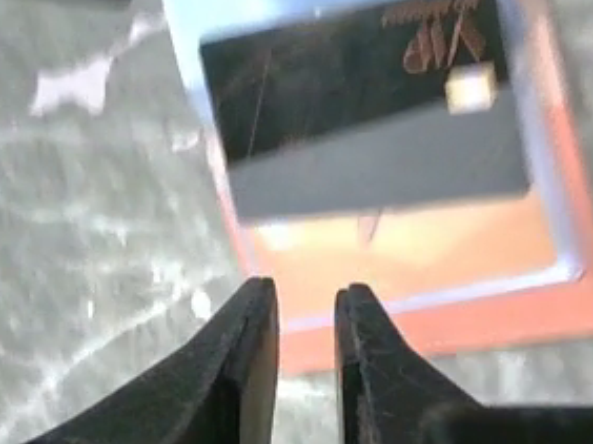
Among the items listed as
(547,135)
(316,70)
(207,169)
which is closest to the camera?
(547,135)

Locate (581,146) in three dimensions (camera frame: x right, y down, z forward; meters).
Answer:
(0.071, -0.019, 0.202)

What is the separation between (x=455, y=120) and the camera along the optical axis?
21.5cm

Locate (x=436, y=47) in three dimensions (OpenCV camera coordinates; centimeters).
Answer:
(3.6, -4.5, 21.2)

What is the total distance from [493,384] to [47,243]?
0.160 m

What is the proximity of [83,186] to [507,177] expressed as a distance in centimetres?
14.3

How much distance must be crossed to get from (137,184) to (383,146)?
8.7 cm

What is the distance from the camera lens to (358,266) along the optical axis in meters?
0.236

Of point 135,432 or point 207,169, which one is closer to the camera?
point 135,432

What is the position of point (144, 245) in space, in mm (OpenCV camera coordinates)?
(-49, 7, 273)

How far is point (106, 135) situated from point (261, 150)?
0.059m

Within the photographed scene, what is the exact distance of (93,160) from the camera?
0.276 m

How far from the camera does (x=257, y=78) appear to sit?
238 mm

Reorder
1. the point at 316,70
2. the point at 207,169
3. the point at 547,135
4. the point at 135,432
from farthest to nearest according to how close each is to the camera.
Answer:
the point at 207,169
the point at 316,70
the point at 547,135
the point at 135,432

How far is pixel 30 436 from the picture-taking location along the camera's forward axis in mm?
318

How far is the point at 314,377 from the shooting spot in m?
0.254

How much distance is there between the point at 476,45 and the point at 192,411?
151 millimetres

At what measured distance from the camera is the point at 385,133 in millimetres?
224

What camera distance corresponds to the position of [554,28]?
0.653 ft

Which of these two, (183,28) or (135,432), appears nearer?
(135,432)

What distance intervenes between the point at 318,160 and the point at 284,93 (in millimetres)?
21

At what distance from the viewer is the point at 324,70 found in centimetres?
22.8

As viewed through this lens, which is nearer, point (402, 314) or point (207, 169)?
point (402, 314)
